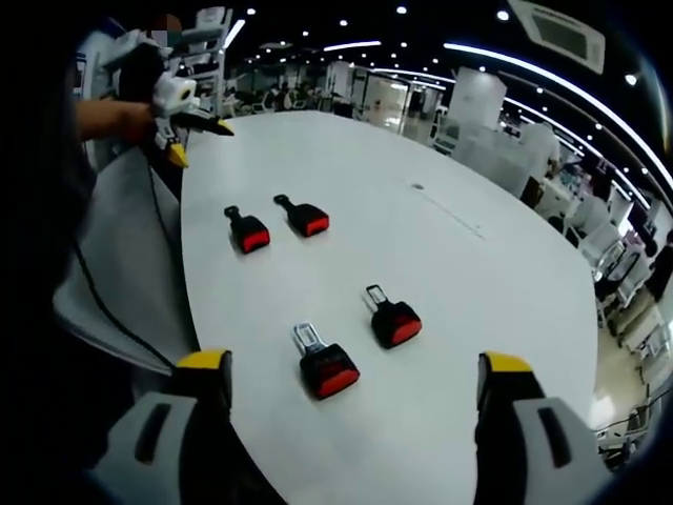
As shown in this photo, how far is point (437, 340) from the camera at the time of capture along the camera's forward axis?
0.260m

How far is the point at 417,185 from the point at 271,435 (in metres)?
0.682

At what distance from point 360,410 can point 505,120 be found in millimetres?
5980

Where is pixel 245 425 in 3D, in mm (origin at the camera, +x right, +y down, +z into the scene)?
(-97, 166, 157)

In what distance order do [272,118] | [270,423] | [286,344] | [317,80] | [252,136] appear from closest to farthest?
[270,423] < [286,344] < [252,136] < [272,118] < [317,80]

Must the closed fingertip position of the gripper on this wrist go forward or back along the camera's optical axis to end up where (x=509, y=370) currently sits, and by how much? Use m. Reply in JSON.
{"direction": "back", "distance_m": 0.053}

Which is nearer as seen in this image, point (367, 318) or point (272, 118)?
point (367, 318)

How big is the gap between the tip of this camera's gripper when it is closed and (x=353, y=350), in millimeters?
124

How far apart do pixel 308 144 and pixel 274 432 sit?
90.8 cm

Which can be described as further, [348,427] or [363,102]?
[363,102]

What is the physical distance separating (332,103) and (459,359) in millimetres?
6296

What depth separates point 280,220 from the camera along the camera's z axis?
1.319ft

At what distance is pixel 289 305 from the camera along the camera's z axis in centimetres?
27.4

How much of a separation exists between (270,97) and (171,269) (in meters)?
6.190

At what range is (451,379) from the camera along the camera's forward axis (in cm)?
21.9

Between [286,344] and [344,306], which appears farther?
[344,306]

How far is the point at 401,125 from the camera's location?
16.612ft

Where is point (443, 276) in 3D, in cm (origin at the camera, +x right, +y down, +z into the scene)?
(16.7, 3.1, 34.8)

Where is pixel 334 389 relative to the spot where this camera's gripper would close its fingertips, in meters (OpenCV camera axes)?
(-0.013, 0.070, 0.068)

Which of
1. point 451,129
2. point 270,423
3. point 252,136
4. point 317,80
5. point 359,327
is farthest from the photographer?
point 317,80

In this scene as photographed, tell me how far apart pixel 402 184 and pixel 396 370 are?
528mm

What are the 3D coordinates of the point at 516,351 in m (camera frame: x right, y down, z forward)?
(0.273, 0.149, 0.248)

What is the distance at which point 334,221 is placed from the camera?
420 millimetres

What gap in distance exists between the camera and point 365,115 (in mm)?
5239

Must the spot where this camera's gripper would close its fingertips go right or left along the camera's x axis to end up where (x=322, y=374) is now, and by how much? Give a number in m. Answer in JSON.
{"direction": "left", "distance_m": 0.025}

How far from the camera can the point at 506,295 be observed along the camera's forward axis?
33.5cm

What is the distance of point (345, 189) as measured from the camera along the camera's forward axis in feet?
1.727
